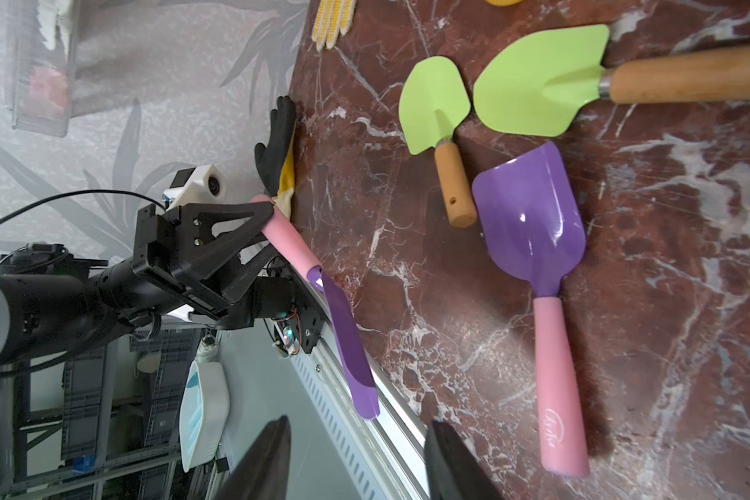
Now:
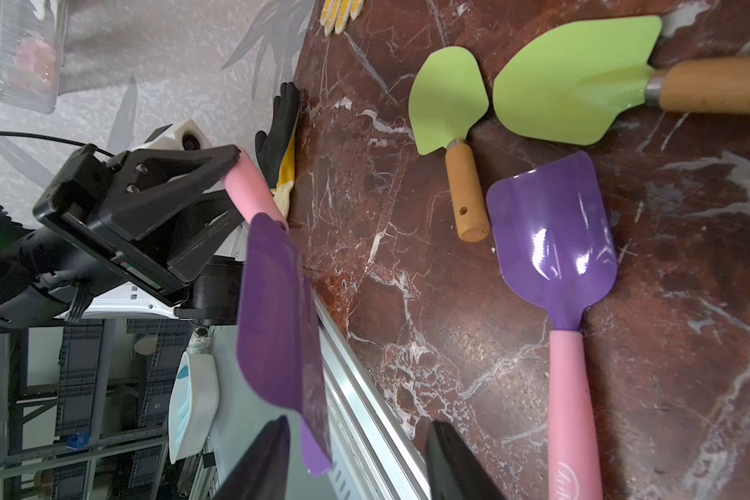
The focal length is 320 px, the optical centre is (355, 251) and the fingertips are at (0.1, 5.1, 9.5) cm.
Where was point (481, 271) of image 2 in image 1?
[472, 254]
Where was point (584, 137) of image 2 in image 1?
[553, 130]
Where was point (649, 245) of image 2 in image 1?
[611, 217]
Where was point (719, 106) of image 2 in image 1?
[656, 97]
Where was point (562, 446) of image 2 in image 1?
[548, 395]
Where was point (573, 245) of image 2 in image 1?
[548, 224]
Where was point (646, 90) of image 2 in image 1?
[599, 87]
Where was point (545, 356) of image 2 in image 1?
[531, 323]
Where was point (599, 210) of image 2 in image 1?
[567, 191]
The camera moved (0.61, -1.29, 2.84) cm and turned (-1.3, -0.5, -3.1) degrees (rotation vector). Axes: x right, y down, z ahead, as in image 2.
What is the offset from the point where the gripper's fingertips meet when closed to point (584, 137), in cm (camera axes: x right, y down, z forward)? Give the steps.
Same point in image 1: (553, 130)
Lens distortion: small
Without the rotation = (553, 130) rotated by (1.3, 0.5, 3.1) degrees = (565, 132)
Parallax in x = 565 - 584 = -19 px
Pixels from centre = 565 - 355 = 210 px
Depth = (focal length · move right - pixels from centre · move ahead) / parallax = (320 · 0.61 - 210 · 2.84) / (-19) = (195.2 - 596.4) / (-19) = -401.2 / (-19) = 21.1 cm
Right of the camera ≈ 15.2 cm
Down from the camera ≈ -7.1 cm
From the fingertips = (right, down, depth) - fingertips = (15.2, -7.1, 21.1) - (0.1, 5.1, 9.5) = (15.1, -12.2, 11.6) cm
Between the fingers? no
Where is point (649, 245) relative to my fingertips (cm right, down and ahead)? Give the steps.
Same point in image 1: (611, 217)
Lens distortion: small
Without the rotation = (611, 217) rotated by (1.3, 0.5, 3.1) degrees = (618, 223)
Parallax in x = 618 - 649 = -31 px
Pixels from centre = 618 - 355 = 263 px
Depth = (focal length · move right - pixels from centre · move ahead) / parallax = (320 · 0.61 - 263 · 2.84) / (-31) = (195.2 - 746.92) / (-31) = -551.72 / (-31) = 17.8 cm
Right of the camera = (x - centre x) · depth / focal length = (649 - 355) · 17.8 / 320 = 16.4 cm
Down from the camera = (y - centre y) · depth / focal length = (245 - 251) · 17.8 / 320 = -0.3 cm
From the fingertips = (right, down, depth) - fingertips = (16.4, -0.3, 17.8) - (0.1, 5.1, 9.5) = (16.3, -5.4, 8.3) cm
Between the fingers? no
